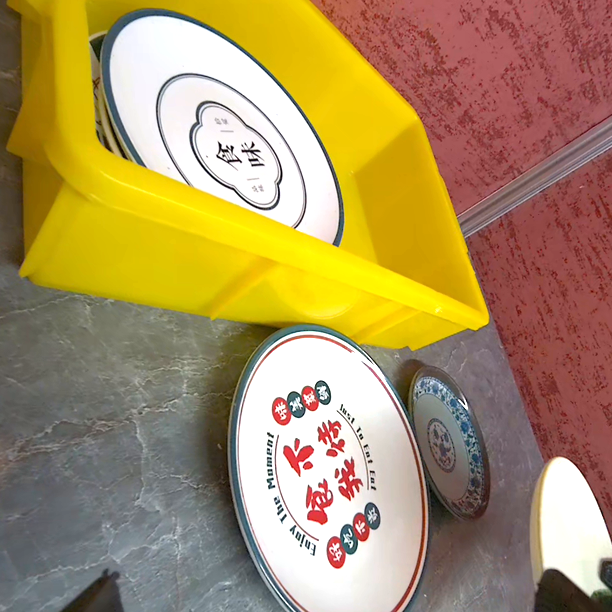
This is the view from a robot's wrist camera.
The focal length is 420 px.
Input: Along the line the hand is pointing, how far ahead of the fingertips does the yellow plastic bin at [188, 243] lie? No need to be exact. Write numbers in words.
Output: one hundred thirty-two millimetres
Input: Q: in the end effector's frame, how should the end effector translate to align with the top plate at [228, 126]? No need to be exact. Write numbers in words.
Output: left: sixty-seven millimetres, then up: ninety millimetres
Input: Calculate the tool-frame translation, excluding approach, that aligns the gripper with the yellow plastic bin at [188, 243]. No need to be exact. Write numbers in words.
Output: left: sixty-one millimetres, then up: forty-four millimetres
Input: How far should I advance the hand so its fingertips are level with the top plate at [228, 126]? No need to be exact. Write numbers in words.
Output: two hundred seventy-three millimetres
